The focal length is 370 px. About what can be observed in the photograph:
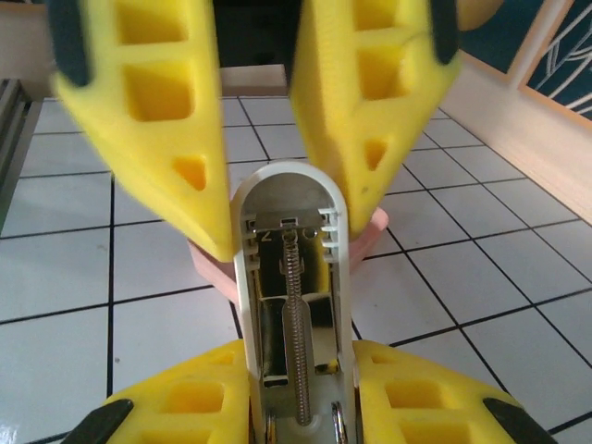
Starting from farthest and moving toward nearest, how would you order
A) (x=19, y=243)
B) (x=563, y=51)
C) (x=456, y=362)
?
(x=563, y=51), (x=19, y=243), (x=456, y=362)

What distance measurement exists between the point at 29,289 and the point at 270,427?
326 mm

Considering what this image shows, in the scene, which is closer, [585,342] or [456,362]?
[456,362]

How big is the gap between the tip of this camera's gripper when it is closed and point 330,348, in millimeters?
20

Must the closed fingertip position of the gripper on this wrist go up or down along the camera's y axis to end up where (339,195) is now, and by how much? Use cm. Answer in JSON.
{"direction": "up", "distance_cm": 4.0}

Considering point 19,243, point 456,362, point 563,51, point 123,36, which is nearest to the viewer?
point 123,36

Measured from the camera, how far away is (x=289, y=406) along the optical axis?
76 mm

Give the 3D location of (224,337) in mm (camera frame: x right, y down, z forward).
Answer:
(-59, 93, 304)

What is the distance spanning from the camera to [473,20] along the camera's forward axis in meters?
0.642

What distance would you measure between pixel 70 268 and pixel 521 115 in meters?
0.654

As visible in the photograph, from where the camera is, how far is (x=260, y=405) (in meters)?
0.069

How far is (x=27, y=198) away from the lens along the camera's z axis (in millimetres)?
391

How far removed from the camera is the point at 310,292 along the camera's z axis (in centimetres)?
7.7

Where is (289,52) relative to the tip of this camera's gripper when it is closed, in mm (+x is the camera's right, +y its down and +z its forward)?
(-4, -94, 31)

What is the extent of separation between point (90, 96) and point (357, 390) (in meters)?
0.071

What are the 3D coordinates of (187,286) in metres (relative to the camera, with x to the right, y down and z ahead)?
(-0.100, 0.056, 0.336)

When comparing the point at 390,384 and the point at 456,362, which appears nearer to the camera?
the point at 390,384

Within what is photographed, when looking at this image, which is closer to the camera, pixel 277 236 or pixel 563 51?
pixel 277 236

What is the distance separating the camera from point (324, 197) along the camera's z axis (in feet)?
0.232

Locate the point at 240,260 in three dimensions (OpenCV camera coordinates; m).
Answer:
(-0.010, 0.006, 0.067)

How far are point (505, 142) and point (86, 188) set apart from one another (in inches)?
24.82

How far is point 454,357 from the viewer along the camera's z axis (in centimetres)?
31.9

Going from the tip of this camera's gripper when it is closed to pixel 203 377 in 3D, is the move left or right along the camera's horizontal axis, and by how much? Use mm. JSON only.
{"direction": "left", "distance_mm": 20}

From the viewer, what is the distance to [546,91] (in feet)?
1.765

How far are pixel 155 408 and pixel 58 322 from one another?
287 mm

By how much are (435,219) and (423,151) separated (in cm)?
17.8

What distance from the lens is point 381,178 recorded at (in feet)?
0.227
